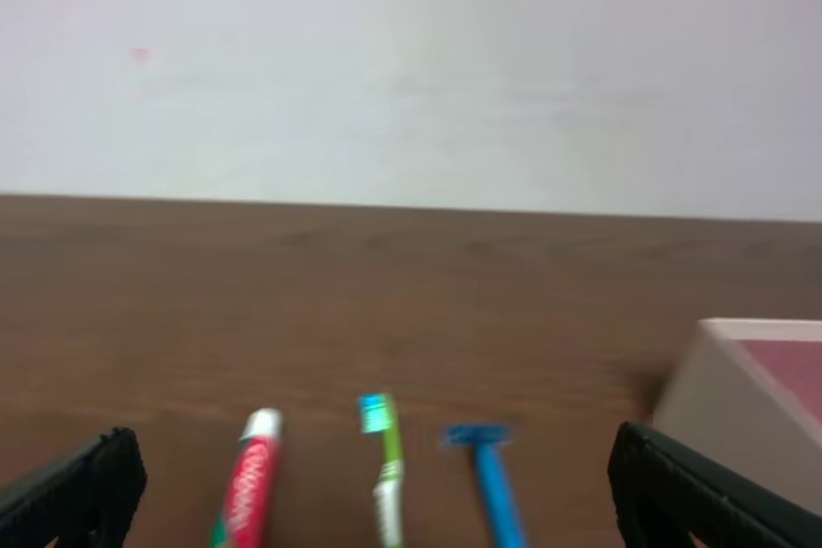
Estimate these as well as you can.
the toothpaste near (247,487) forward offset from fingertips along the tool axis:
10.8 cm
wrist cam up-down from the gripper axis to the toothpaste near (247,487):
13.7 cm down
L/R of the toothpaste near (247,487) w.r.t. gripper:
left
